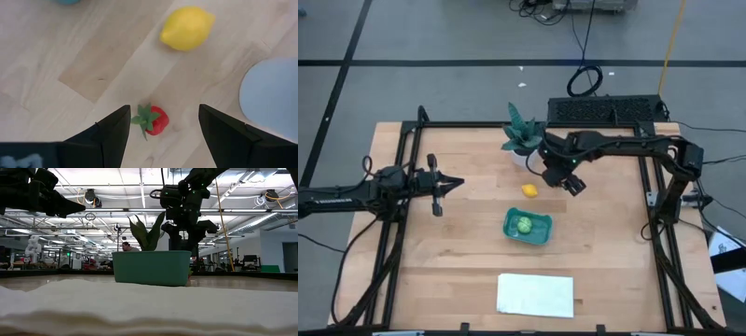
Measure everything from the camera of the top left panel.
Which sits nearest the claw tips: the lemon at (187, 28) or the white pot at (273, 97)?
=> Of the lemon at (187, 28) and the white pot at (273, 97), the fingers are closer to the lemon.
